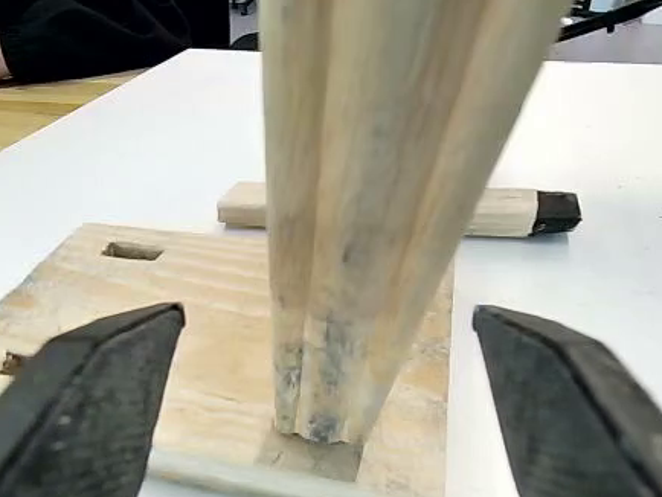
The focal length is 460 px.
What is the direct line distance between the surface at (171, 287) and the surface at (89, 270)?
=> 0.048 meters
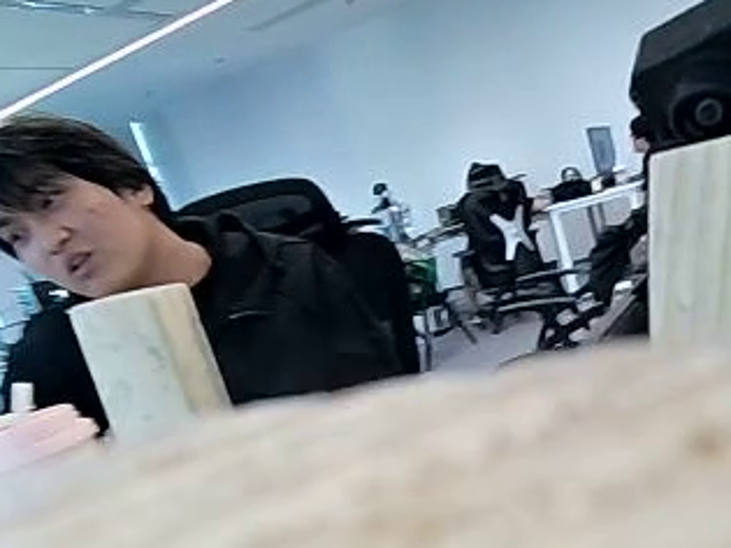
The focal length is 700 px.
What is the direct line distance between the surface at (22, 226) and the surface at (319, 539)?
=> 0.980 meters
